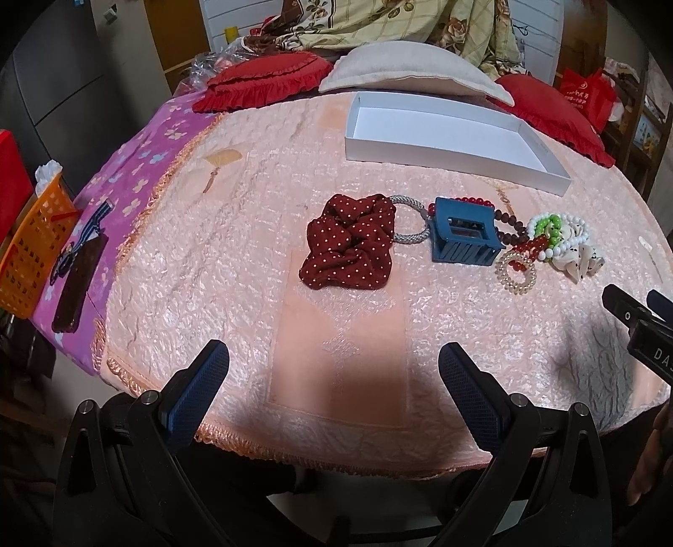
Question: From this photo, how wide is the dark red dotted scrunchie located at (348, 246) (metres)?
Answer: 0.067 m.

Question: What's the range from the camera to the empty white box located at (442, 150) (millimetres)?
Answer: 263 mm.

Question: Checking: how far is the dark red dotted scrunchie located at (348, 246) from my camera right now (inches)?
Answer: 7.9 in.

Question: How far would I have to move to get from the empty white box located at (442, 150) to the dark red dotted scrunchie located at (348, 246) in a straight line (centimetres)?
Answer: 18.4 cm.

